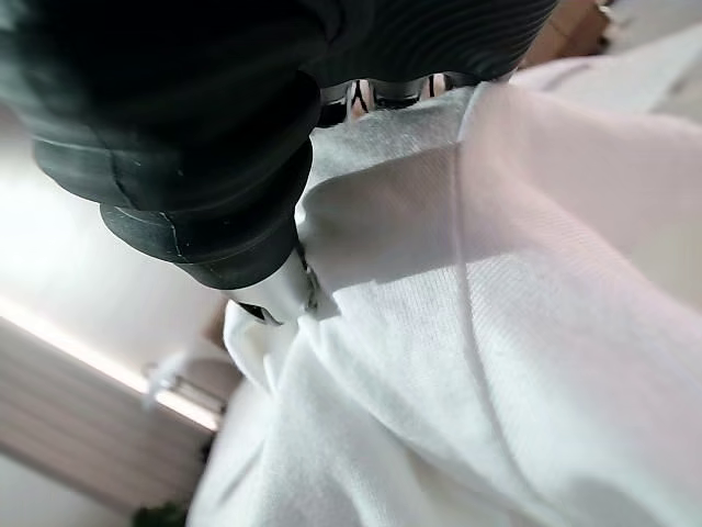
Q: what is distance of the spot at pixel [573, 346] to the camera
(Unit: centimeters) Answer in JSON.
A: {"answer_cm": 7.6}
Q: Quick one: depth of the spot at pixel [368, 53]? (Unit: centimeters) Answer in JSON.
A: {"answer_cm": 7.4}
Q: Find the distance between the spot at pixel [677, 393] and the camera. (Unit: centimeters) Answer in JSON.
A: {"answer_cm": 7.1}
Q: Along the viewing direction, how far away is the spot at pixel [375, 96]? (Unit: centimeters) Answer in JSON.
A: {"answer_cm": 9.8}
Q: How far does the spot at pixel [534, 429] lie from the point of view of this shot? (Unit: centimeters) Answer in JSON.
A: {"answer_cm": 7.9}
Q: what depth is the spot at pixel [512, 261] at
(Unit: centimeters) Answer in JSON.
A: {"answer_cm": 7.8}
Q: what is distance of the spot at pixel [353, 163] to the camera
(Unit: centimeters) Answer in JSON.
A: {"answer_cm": 9.3}
